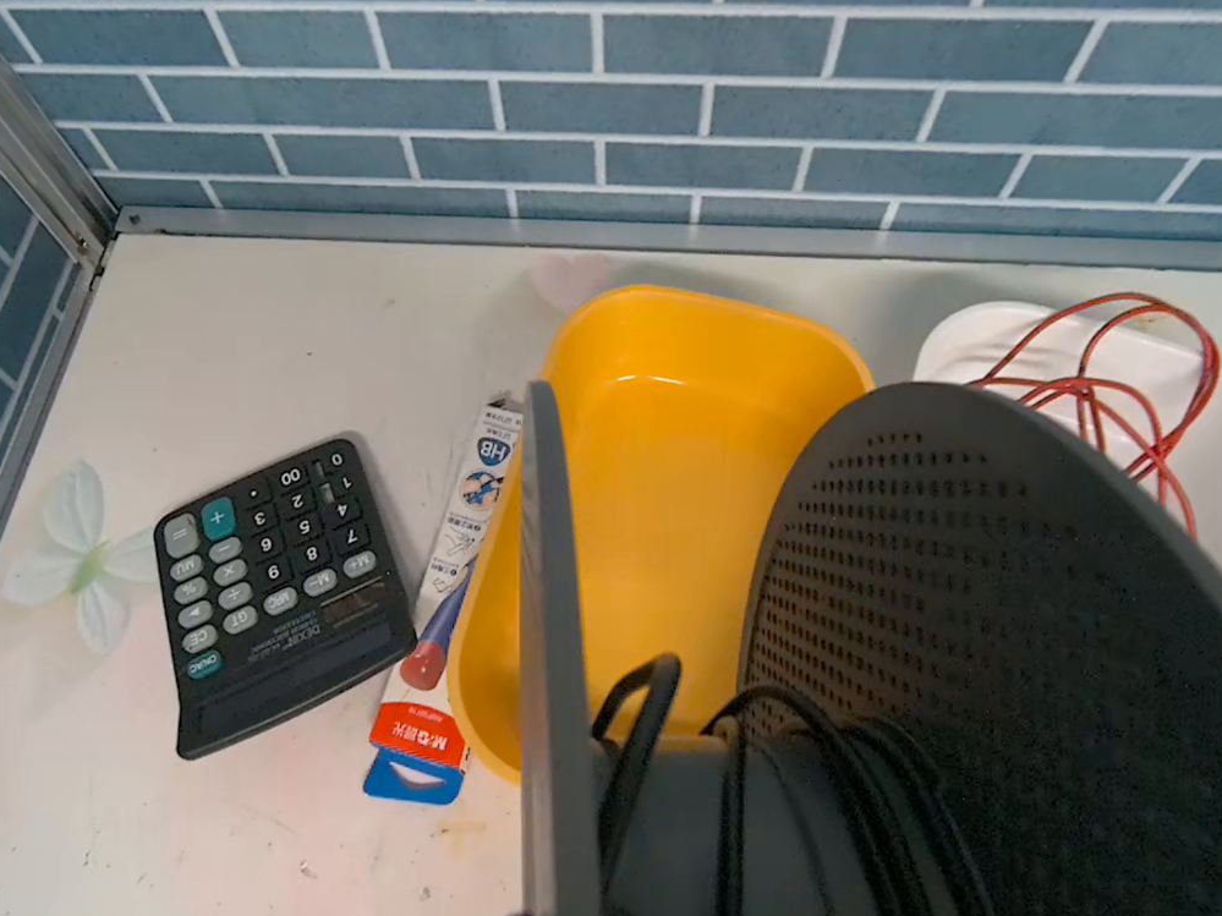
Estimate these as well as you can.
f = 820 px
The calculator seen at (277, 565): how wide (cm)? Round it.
12cm
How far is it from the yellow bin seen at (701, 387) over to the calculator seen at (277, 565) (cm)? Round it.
25cm
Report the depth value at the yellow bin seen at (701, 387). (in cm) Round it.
47cm
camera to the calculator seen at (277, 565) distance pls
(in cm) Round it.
43cm
